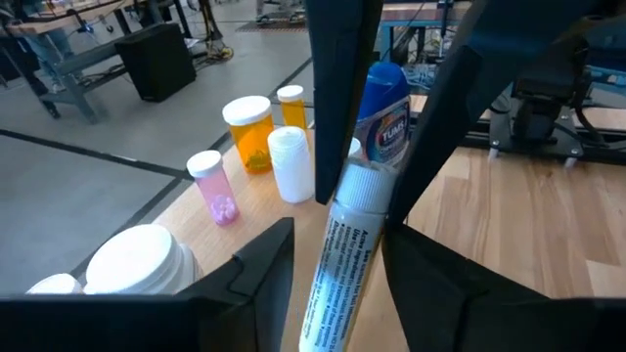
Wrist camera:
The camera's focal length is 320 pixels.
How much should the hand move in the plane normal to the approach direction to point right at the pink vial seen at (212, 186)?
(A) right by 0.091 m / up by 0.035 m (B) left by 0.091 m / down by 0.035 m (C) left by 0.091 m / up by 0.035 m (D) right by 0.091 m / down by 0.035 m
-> (B)
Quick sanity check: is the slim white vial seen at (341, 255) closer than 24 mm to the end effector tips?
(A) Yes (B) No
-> (A)
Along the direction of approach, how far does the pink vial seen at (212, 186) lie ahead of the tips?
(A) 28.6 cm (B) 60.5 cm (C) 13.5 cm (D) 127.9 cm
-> (C)
